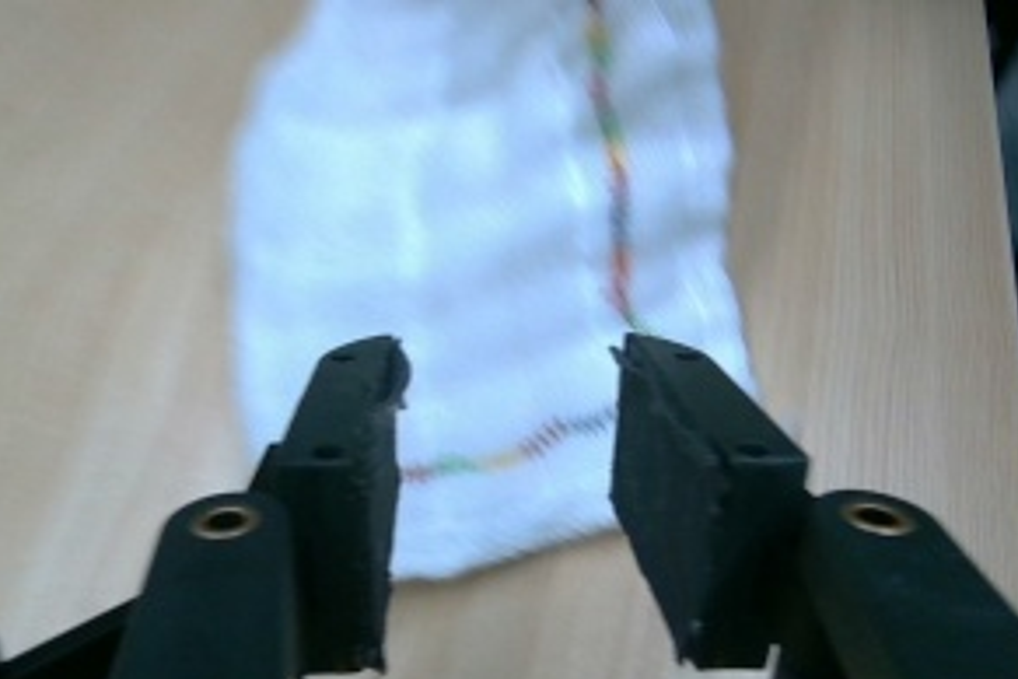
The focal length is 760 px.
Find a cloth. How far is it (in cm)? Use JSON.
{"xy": [481, 201], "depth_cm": 26.7}
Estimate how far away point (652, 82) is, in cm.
25.8
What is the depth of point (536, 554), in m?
0.19
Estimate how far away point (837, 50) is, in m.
0.31
